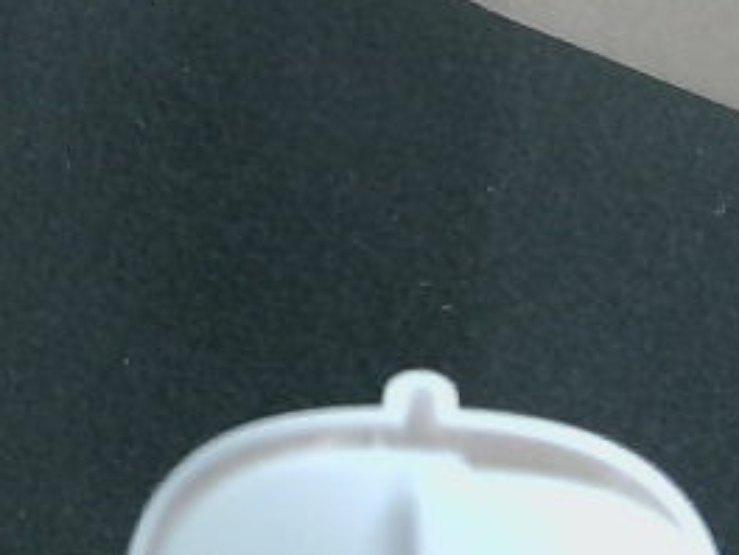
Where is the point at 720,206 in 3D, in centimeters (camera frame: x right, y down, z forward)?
(6.4, -1.3, 24.2)

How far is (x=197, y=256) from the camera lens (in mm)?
217

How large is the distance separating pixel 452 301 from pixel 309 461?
6.2 cm

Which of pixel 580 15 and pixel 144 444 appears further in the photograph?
pixel 580 15

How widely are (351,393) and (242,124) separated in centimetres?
4.9

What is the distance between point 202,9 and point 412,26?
0.038m

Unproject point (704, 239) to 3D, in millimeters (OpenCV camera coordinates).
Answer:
(61, -7, 240)

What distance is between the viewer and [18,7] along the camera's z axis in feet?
0.695

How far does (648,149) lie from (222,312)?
0.084 meters

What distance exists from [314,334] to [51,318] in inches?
1.72

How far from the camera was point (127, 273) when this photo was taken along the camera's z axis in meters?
0.213

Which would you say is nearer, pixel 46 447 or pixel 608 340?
pixel 46 447

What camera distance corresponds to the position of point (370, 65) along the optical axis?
0.751ft

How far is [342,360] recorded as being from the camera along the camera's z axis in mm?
221

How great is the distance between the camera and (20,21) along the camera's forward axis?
8.35 inches

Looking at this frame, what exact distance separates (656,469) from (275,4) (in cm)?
10.5

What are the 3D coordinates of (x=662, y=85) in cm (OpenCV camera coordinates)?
(5.4, -3.6, 24.2)

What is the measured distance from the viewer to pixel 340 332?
22.1 centimetres

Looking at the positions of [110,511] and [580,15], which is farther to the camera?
[580,15]

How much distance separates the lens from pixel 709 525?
23.3 centimetres

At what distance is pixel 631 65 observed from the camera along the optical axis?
9.55 inches
